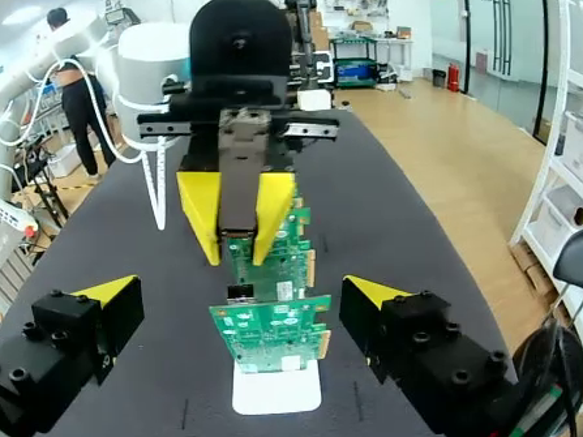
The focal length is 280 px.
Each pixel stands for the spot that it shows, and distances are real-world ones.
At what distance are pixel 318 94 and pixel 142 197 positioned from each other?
238.1cm

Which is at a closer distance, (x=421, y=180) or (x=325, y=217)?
(x=325, y=217)

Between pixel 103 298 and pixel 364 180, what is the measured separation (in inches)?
18.40

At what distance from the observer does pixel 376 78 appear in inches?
140.11

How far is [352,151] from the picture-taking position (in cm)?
57.5

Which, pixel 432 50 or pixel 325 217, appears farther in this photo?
pixel 432 50

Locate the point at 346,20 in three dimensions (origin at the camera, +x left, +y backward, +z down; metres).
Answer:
(-0.951, -3.327, -2.932)

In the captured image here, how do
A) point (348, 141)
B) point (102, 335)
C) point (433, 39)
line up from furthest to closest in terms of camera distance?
point (433, 39), point (348, 141), point (102, 335)

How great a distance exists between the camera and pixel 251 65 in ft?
0.508

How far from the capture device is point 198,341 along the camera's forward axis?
26.7 centimetres

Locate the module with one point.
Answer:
(239, 187)

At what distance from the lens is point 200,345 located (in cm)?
26.3

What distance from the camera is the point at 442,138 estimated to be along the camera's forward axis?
7.401ft

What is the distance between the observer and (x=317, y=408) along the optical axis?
0.681 feet

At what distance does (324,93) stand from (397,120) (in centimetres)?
83.3

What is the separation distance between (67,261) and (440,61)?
5236mm

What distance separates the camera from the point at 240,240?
8.37 inches

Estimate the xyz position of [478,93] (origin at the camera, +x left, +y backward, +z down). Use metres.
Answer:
(-3.008, -3.246, -1.781)
